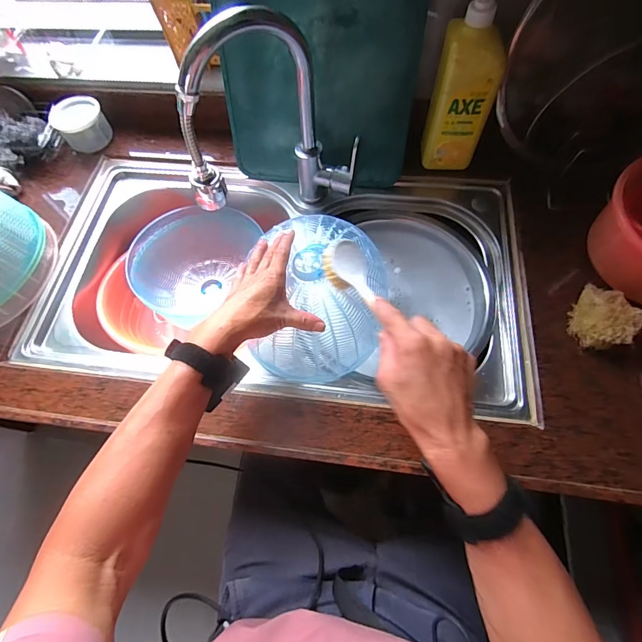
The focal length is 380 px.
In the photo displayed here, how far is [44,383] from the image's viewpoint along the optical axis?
1.771 ft

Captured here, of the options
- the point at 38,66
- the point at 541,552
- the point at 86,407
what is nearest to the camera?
the point at 541,552

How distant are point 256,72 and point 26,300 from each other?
0.502 metres

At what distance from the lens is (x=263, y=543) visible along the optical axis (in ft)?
1.925

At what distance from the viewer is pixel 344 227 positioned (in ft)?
1.792

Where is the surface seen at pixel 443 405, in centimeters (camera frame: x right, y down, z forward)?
(10.6, 7.2, 33.1)

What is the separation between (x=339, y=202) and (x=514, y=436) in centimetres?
46.4

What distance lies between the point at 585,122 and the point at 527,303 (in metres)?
0.287

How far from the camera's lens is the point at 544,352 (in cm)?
53.7

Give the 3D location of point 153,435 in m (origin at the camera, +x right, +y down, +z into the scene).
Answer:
(-0.152, 0.104, 0.346)

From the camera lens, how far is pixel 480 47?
48.8 centimetres

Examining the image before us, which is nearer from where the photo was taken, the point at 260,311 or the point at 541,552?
the point at 541,552

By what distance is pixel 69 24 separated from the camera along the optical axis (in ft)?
2.399

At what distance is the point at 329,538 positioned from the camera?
57.4 centimetres

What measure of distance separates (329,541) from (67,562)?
0.374m

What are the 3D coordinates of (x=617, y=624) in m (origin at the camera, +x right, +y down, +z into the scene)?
(0.534, 0.547, 0.706)

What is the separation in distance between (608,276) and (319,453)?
1.600ft

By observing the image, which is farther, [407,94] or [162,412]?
[407,94]

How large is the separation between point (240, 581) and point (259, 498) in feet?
0.456

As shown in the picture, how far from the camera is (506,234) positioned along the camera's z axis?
0.635m

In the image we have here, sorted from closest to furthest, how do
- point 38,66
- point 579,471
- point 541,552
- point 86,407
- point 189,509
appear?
point 541,552, point 579,471, point 86,407, point 38,66, point 189,509

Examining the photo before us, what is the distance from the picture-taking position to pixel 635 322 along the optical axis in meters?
0.491

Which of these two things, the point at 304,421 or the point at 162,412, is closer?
the point at 162,412
